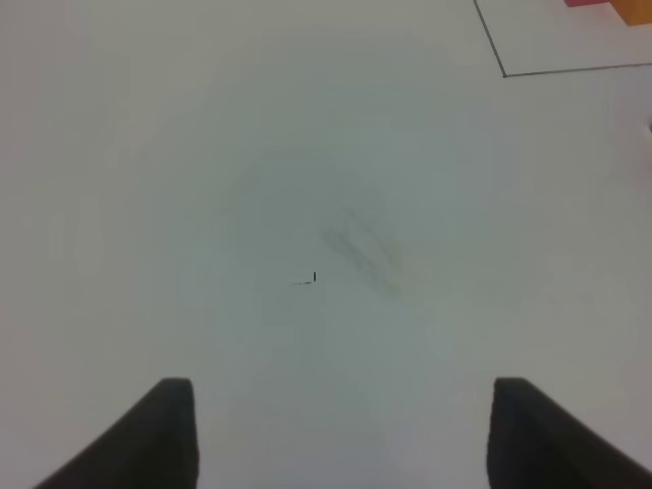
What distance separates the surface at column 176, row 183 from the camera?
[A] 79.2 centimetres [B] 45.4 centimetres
B
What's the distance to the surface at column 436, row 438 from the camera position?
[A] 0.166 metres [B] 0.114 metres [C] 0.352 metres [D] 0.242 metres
C
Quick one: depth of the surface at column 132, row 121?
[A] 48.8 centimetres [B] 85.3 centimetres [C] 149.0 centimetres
A
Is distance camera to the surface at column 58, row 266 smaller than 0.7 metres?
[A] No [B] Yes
B
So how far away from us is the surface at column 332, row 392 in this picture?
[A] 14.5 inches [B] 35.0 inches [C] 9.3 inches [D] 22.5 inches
A
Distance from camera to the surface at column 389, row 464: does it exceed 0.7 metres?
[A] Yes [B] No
B
